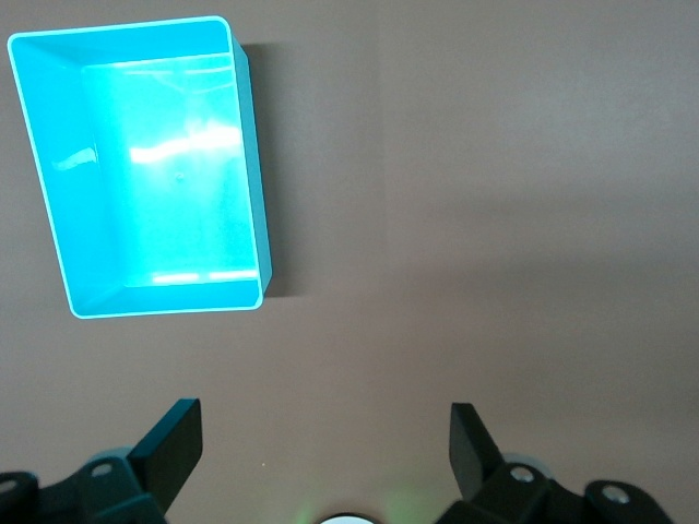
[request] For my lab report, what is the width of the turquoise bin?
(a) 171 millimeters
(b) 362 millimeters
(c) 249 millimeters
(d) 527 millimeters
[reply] (c)
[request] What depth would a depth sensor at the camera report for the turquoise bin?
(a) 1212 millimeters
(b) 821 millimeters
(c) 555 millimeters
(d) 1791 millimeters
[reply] (c)
